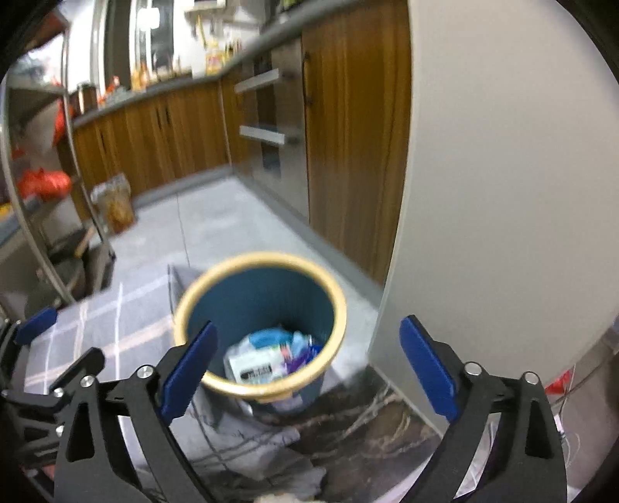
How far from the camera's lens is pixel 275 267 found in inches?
16.89

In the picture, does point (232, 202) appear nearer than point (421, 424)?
No

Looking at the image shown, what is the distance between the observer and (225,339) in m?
0.438

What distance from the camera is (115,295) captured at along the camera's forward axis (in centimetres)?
39.6

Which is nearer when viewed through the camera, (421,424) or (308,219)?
(421,424)

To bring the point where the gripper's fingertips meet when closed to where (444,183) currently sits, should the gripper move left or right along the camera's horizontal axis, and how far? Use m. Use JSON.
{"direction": "right", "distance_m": 0.147}

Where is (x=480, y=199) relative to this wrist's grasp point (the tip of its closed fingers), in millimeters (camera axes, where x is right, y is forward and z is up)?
(173, 65, 95)

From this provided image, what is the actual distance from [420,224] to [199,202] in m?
1.332

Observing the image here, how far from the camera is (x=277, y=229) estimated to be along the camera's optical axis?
3.305 ft

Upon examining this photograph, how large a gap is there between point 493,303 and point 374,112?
38.3 cm

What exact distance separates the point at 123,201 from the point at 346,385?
1420 millimetres

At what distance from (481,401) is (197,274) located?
0.576 m

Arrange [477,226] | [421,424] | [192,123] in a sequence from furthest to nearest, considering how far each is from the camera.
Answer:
[192,123] → [421,424] → [477,226]

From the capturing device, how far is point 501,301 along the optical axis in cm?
20.4

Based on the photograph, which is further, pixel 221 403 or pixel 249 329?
pixel 249 329

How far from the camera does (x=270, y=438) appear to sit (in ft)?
0.808

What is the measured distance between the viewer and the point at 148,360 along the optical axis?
28.5 cm

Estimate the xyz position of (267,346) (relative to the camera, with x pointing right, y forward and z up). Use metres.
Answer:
(-0.085, 0.445, -0.181)

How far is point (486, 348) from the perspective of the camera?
0.773ft

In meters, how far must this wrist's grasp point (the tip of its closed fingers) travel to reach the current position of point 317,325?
0.324

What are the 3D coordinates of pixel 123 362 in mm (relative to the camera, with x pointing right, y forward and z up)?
(-309, 275, -176)

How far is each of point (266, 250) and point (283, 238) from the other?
0.315 ft

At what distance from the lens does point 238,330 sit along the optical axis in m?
0.470

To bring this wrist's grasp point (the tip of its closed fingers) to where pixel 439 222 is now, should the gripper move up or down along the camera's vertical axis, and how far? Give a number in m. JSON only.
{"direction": "up", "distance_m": 0.076}

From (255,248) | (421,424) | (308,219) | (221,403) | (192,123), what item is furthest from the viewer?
(192,123)

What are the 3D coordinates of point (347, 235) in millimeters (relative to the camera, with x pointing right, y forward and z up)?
(100, 636, 55)

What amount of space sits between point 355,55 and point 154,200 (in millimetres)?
1543
